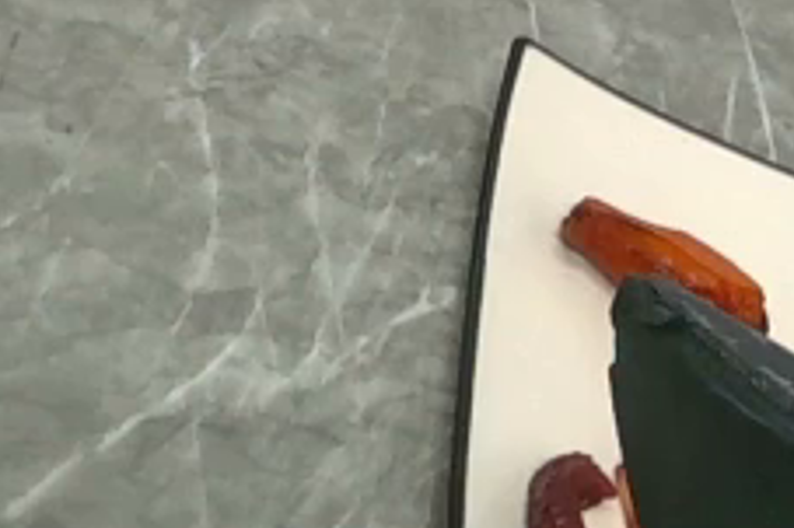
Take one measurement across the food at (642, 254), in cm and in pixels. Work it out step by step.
Physical size ≈ 6.4 cm
Endpoints: (566, 226), (762, 299)
Size in the image = √((762 - 566)² + (299 - 226)²) = 209 px
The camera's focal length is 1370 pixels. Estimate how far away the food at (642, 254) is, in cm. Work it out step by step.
Distance from the camera = focal length · physical size / size in the image = 1370 · 6.4 / 209 = 42.0 cm
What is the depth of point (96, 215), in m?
0.38
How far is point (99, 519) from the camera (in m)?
0.34
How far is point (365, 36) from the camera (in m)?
0.45
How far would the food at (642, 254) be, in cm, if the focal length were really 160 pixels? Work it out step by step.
Distance from the camera = focal length · physical size / size in the image = 160 · 6.4 / 209 = 4.9 cm
